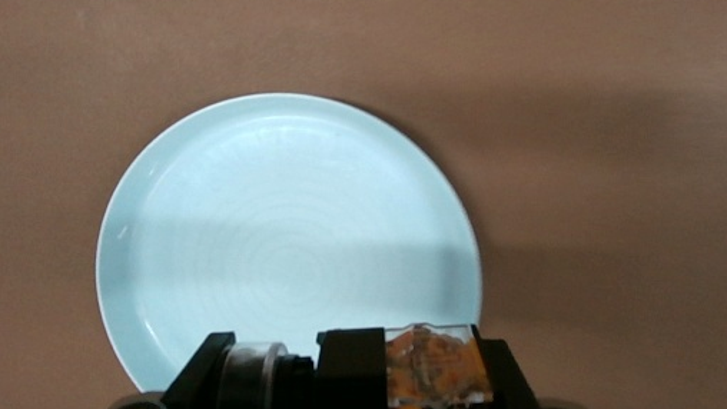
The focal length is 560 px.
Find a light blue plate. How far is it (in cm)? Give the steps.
Location: (281, 218)
Edges: (95, 265), (452, 190)
Apparent size = √((452 − 95)² + (265 − 190)²) = 365 px
True size ≈ 17.6 cm
Distance = focal length × true size ÷ apparent size = 560 × 17.6 ÷ 365 = 27.0 cm
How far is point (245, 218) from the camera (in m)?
0.273
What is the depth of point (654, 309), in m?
0.276
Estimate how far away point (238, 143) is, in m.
0.266
